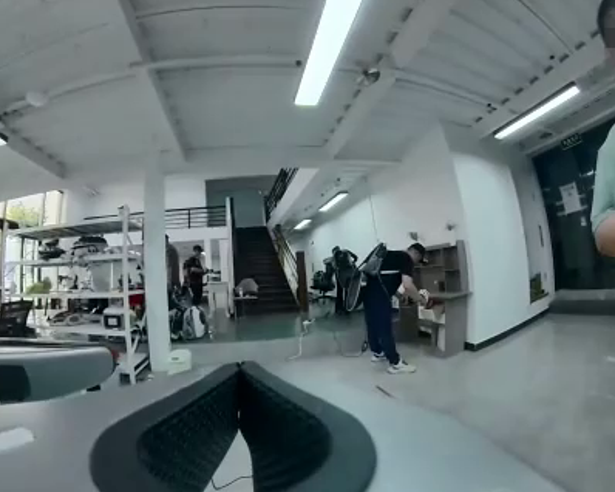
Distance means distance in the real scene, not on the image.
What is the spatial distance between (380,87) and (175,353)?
312.9cm

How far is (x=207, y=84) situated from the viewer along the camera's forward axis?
169.8 centimetres

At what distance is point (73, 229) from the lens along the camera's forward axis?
1.906 m

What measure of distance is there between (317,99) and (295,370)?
262.4 centimetres

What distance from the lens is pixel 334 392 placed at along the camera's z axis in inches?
77.18

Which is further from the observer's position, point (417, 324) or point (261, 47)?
point (417, 324)

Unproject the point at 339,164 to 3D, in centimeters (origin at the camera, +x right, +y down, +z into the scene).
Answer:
(47.3, -113.9, 331.5)

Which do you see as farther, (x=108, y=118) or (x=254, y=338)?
(x=254, y=338)

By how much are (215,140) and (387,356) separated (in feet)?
10.369

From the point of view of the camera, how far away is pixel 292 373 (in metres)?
2.372

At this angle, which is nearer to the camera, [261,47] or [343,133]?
[261,47]

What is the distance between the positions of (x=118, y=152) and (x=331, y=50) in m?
2.742

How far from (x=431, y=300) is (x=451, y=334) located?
44.8 cm

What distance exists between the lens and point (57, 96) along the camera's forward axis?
1.108 m

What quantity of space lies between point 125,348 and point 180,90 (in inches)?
116.33

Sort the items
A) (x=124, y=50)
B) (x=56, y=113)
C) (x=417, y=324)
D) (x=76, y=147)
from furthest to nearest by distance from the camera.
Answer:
1. (x=417, y=324)
2. (x=76, y=147)
3. (x=56, y=113)
4. (x=124, y=50)

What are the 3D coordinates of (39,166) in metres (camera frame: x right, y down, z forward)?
(-3.196, -1.064, 1.611)

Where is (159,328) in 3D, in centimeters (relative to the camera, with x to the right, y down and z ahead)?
(-172.2, 101.3, 233.0)

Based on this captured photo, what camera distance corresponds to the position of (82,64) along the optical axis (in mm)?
984

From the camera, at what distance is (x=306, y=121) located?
2.547m

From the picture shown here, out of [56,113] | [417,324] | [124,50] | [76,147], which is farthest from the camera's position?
[417,324]

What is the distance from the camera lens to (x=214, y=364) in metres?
2.511

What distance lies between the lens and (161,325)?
2.344 meters
